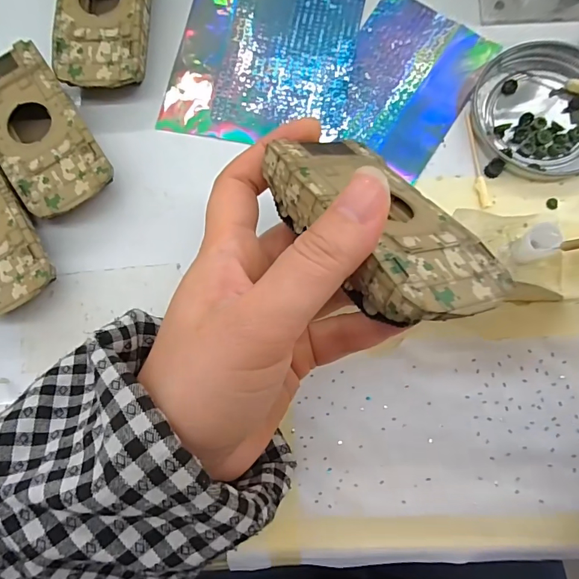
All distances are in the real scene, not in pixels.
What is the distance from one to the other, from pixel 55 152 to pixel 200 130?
0.081 metres

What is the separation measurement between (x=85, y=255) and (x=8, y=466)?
13.8 centimetres

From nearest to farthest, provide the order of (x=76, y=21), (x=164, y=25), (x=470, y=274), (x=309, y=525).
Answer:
(x=470, y=274) < (x=309, y=525) < (x=76, y=21) < (x=164, y=25)

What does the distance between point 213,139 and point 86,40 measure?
0.087 m

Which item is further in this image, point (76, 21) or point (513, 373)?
point (76, 21)

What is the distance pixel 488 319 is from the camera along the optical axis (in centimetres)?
23.0

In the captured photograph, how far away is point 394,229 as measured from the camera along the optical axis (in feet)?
0.485

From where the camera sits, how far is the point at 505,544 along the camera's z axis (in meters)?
0.201

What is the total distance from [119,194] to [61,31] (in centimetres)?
9.5

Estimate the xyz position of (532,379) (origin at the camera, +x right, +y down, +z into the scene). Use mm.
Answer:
(124, 48, 224)

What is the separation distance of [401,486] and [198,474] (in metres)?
0.132

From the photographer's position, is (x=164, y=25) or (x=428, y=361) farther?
(x=164, y=25)

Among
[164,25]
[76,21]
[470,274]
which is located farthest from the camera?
[164,25]

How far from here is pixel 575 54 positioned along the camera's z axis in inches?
10.55

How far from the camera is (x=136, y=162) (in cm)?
25.3

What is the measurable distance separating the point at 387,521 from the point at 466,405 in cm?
7.0

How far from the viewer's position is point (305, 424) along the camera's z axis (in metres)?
0.216

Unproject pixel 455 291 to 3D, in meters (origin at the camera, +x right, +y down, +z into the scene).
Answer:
(0.051, 0.002, 0.135)

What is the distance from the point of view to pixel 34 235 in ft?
0.725

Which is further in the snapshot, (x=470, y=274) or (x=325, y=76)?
(x=325, y=76)

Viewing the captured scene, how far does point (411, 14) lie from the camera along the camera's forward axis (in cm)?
28.0

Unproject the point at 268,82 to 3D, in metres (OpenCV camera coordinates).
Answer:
(-0.013, -0.121, 0.269)

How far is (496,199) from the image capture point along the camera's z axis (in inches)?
9.85
